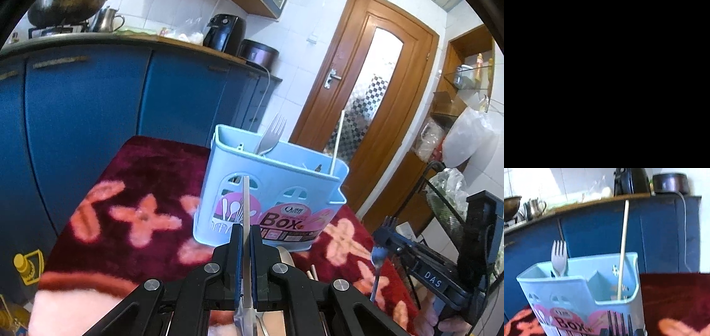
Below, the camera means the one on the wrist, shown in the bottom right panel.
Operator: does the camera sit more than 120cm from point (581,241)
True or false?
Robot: False
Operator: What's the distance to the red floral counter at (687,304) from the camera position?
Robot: About 29.3cm
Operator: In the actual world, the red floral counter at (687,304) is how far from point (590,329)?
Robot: About 20.8cm
